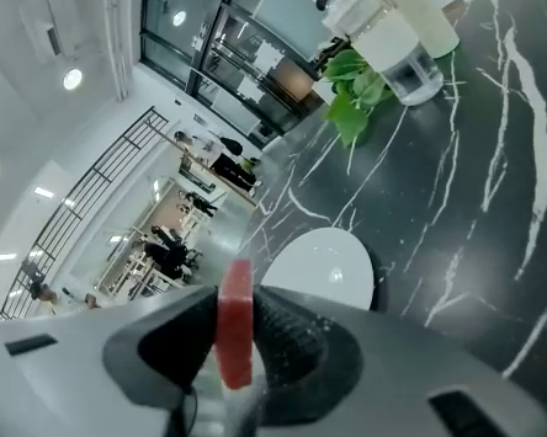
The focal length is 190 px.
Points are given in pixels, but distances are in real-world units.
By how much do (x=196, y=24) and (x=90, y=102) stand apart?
10.797 ft

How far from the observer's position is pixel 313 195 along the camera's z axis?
0.32 meters

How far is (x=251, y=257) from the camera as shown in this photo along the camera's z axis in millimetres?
365

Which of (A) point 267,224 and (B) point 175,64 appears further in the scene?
(B) point 175,64

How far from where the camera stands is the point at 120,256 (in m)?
3.34

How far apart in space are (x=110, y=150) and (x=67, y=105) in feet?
5.14

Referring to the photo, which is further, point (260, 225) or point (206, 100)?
point (206, 100)

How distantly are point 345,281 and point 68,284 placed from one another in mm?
5364

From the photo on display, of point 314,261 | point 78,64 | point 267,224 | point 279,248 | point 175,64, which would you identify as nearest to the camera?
point 314,261

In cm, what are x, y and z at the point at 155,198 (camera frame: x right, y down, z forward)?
(-282.3, -43.4, 390.0)

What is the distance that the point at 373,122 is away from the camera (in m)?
0.29

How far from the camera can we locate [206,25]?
7.319ft

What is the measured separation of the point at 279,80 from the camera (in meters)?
3.10

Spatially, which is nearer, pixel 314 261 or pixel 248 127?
pixel 314 261

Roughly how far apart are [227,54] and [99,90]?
347.6 centimetres

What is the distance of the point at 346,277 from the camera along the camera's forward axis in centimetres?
17.7

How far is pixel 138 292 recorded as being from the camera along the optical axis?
7.414 feet

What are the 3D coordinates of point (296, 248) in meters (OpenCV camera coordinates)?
(0.031, 0.040, 0.254)

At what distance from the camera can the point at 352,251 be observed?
184 mm

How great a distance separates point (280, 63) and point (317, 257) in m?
3.82

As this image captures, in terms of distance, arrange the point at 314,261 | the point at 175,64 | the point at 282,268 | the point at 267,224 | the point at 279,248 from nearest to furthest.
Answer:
the point at 314,261 < the point at 282,268 < the point at 279,248 < the point at 267,224 < the point at 175,64

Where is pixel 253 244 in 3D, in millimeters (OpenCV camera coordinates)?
(-42, 56, 400)

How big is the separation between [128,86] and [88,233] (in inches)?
160.83
